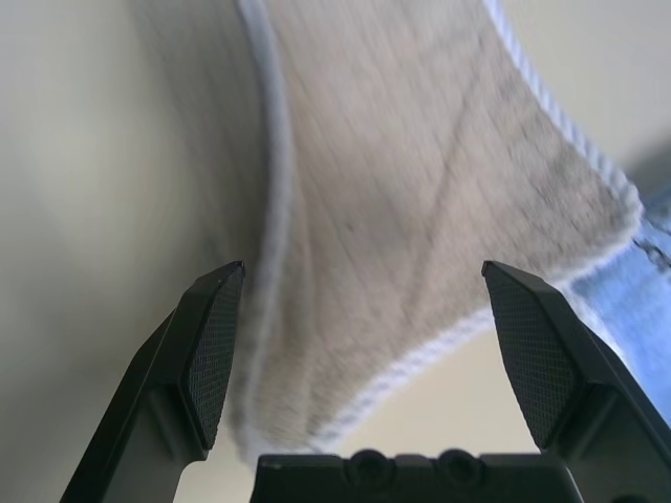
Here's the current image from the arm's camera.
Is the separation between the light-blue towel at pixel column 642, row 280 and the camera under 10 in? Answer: Yes.
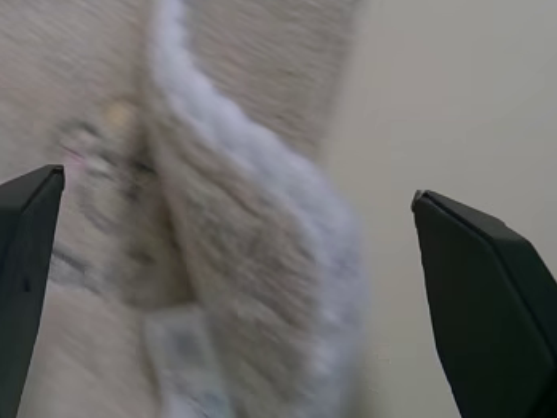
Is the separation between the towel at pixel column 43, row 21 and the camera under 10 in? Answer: Yes.
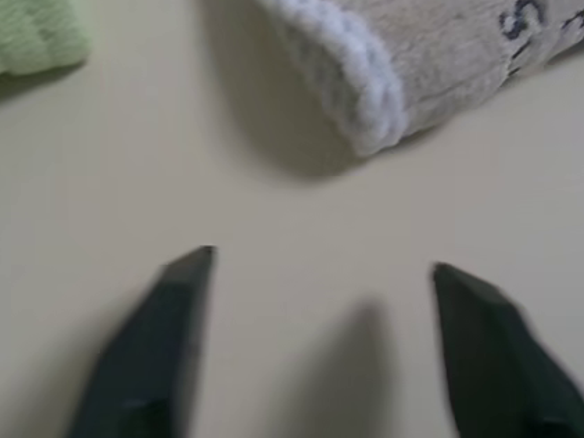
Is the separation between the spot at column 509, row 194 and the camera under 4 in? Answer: No.
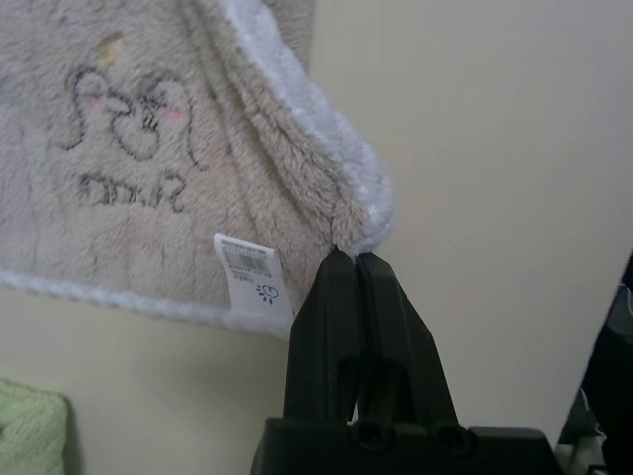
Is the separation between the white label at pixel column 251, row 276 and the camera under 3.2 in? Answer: No.
